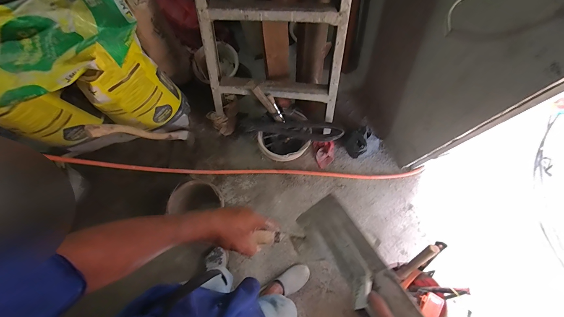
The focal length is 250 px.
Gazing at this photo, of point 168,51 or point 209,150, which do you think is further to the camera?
point 209,150

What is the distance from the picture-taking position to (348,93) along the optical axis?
148.8cm

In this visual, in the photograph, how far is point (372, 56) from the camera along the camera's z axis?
1.285 m

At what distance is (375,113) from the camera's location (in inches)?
53.50

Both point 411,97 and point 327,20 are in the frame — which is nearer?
point 327,20

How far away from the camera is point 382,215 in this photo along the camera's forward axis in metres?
1.295

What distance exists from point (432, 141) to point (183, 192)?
112.0 cm

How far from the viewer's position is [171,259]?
124.2 centimetres

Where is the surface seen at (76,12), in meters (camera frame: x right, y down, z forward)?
(-0.704, -0.500, 0.864)

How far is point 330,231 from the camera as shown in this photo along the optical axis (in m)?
0.468

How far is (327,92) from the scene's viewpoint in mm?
1109

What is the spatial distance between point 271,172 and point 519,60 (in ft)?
3.343

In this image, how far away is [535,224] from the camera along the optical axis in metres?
1.298

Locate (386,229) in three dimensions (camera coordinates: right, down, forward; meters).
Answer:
(0.528, 0.359, 1.275)

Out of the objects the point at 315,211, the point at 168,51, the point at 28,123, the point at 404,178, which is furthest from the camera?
the point at 404,178

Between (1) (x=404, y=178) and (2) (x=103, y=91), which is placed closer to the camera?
(2) (x=103, y=91)

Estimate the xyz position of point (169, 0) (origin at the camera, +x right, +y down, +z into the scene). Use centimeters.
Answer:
(-55.5, -78.0, 124.4)

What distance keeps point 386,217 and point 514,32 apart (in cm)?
90.0

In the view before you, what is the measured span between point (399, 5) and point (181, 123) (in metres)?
1.162

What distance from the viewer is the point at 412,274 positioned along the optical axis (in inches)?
39.85

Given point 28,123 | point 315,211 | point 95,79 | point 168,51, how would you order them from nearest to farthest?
point 315,211
point 95,79
point 28,123
point 168,51

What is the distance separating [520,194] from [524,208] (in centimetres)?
7.6

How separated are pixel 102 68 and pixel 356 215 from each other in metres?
1.216
